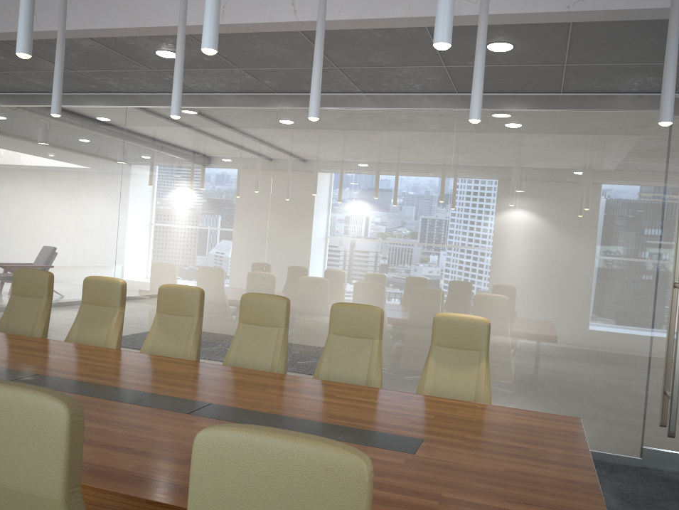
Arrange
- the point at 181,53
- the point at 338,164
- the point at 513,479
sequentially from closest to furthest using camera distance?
the point at 513,479
the point at 181,53
the point at 338,164

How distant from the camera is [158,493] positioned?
7.48 feet

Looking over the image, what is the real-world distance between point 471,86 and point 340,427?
4.03 m

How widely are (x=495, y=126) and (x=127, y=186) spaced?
4.37m

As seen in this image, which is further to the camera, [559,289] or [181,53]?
[559,289]

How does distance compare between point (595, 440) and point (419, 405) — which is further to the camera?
point (595, 440)

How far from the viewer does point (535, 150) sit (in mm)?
6266

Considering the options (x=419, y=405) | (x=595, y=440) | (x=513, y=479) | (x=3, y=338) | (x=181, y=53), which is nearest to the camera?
(x=513, y=479)

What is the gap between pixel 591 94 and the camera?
6.09 metres

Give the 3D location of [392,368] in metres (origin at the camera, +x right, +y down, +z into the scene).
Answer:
(0.56, 1.20, 6.67)

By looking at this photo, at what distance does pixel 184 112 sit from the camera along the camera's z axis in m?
7.45

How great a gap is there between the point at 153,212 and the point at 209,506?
6.50 m

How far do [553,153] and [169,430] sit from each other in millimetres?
4704

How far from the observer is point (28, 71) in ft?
22.8

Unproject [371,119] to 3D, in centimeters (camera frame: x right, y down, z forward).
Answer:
(34, -145, 677)

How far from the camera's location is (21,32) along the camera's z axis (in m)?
2.98

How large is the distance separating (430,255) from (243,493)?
17.4 ft

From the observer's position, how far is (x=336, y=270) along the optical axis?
686cm

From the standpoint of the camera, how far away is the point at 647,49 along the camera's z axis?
188 inches

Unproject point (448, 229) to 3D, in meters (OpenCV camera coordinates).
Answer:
(1.13, -0.26, 6.51)

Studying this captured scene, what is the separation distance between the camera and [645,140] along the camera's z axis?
5975 millimetres

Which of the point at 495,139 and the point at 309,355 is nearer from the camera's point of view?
the point at 495,139

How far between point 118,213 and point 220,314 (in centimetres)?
185
